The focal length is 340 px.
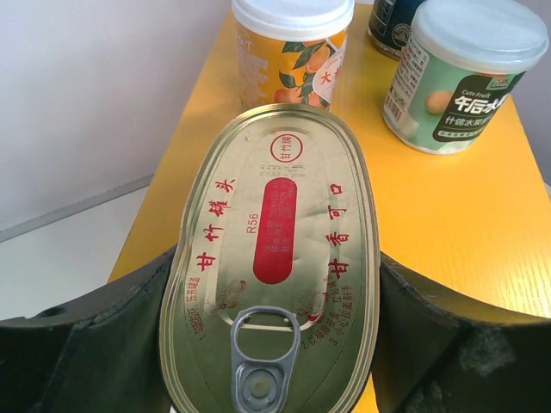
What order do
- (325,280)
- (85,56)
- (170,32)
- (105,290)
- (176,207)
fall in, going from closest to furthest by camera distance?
(105,290), (325,280), (176,207), (85,56), (170,32)

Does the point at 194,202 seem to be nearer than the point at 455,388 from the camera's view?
No

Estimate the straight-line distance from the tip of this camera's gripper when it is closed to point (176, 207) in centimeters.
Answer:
6.9

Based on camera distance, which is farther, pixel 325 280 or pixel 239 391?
pixel 325 280

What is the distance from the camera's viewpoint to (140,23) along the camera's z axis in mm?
435

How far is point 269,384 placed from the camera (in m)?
0.095

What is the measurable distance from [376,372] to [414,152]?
5.85 inches

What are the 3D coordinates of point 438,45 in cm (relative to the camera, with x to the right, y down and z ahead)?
(8.1, -8.2, 16.8)

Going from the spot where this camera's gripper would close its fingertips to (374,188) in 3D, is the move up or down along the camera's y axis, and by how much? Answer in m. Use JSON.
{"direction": "up", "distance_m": 0.029}

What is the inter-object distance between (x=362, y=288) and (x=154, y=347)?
0.068m

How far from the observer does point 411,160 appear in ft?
0.699

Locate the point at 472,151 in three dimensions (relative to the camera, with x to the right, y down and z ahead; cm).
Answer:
(12.9, -3.7, 22.0)

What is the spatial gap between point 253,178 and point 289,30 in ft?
0.264

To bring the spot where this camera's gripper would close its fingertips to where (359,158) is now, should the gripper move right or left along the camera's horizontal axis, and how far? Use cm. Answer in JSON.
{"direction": "right", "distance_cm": 3.8}

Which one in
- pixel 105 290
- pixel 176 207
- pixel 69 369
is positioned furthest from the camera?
pixel 176 207

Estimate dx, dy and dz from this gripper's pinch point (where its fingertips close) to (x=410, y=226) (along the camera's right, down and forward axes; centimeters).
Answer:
(7.5, -0.8, 3.6)

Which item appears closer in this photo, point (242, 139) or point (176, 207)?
point (242, 139)

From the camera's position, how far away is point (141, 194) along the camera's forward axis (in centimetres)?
61.6

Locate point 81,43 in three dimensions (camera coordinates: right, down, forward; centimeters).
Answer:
(-24.8, -20.7, 41.8)

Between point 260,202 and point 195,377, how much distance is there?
0.221 feet

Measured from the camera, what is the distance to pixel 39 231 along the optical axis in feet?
1.850

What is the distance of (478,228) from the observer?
187 mm

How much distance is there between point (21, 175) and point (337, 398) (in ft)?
1.961

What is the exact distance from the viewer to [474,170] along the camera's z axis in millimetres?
211

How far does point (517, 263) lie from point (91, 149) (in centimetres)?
57.6

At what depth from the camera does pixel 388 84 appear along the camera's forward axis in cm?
25.5

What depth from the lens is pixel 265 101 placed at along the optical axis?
0.672 ft
